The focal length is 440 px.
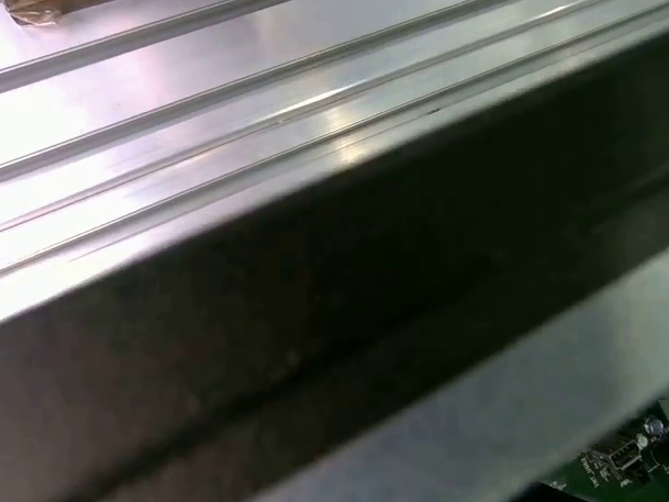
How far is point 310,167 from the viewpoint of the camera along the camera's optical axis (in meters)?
0.199

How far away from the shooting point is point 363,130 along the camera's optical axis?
20.7 centimetres

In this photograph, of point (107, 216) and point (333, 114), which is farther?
point (333, 114)

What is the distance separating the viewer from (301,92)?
20.5 centimetres

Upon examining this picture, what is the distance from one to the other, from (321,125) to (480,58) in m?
0.093

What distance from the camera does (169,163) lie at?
190mm

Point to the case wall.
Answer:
(311,350)

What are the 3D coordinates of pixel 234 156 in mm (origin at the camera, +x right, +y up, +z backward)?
(-45, 42, -195)

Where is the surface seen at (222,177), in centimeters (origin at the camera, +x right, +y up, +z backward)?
(-4.9, 3.3, -19.2)

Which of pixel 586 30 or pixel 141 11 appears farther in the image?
pixel 586 30

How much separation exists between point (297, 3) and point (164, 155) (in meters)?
0.099

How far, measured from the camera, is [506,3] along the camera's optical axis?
23.3 cm

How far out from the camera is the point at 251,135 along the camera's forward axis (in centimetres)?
19.8

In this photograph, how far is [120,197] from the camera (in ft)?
0.603

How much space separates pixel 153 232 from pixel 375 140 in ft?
0.354

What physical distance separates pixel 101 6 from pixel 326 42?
0.103 metres

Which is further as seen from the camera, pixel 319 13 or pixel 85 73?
pixel 319 13

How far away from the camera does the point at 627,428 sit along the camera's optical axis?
182mm
